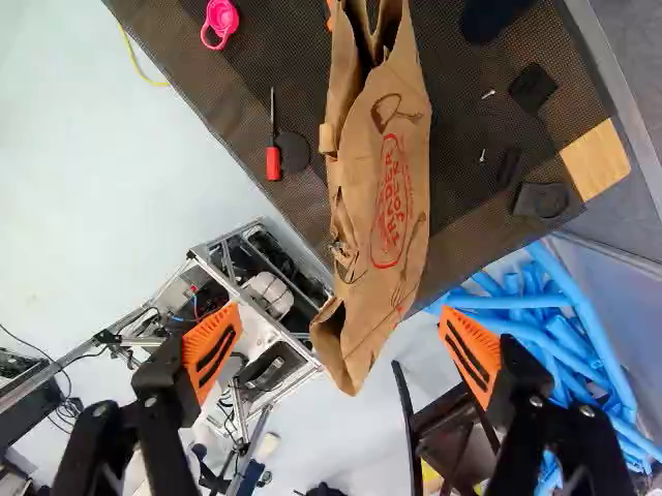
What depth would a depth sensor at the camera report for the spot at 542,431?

It's roughly 9.3 cm from the lens.

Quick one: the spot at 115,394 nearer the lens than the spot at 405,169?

No.

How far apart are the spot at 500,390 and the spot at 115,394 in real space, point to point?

I'd say 259.9 cm.

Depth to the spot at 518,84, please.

Roughly 42.6 cm from the viewpoint.

